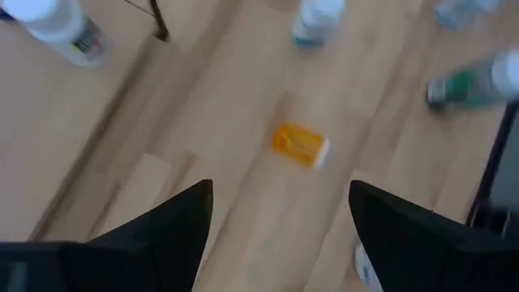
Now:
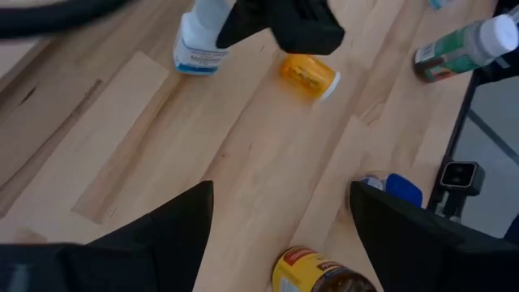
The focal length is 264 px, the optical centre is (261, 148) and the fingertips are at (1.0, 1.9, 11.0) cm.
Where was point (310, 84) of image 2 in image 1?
[302, 156]
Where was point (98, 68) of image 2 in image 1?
[117, 172]
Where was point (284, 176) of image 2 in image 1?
[288, 240]
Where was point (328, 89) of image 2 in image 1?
[320, 157]
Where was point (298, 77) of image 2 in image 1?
[289, 148]
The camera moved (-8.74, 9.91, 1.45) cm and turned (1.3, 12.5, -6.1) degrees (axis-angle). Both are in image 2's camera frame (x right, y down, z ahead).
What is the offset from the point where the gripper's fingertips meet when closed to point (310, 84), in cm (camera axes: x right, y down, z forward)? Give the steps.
Same point in image 1: (302, 156)
Lens distortion: small
Corrected for the turn = (302, 156) rotated by (-1.3, -12.5, 6.1) degrees = (243, 163)
Parallax in y = 163 - 84 = 79 px
Pixels from centre = 163 - 148 = 15 px
Depth = (focal length * move down - pixels from centre * move ahead) / parallax = (264 * 9.91 - 15 * 1.45) / 79 = (2616.24 - 21.75) / 79 = 2594.49 / 79 = 32.8 cm
Right of the camera = (x - centre x) * depth / focal length = (310 - 261) * 32.8 / 264 = 6.1 cm
Down from the camera = (y - centre y) * depth / focal length = (84 - 148) * 32.8 / 264 = -8.0 cm
From the fingertips = (right, down, depth) - fingertips = (6.1, -8.0, 32.8) - (1.0, 1.9, 11.0) = (5.1, -9.9, 21.8) cm
If I closed now, would that point be between the fingertips? no
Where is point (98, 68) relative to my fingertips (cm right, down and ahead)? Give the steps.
Same point in image 1: (117, 172)
Lens distortion: small
Corrected for the turn = (117, 172) rotated by (-1.3, -12.5, 6.1) degrees = (28, 161)
Parallax in y = 161 - 68 = 93 px
Pixels from centre = 161 - 148 = 13 px
Depth = (focal length * move down - pixels from centre * move ahead) / parallax = (264 * 9.91 - 13 * 1.45) / 93 = (2616.24 - 18.85) / 93 = 2597.39 / 93 = 27.9 cm
Right of the camera ≈ -17.4 cm
Down from the camera ≈ -8.6 cm
From the fingertips = (right, down, depth) - fingertips = (-17.4, -8.6, 27.9) - (1.0, 1.9, 11.0) = (-18.4, -10.5, 16.9) cm
If I closed now, would that point be between the fingertips? no
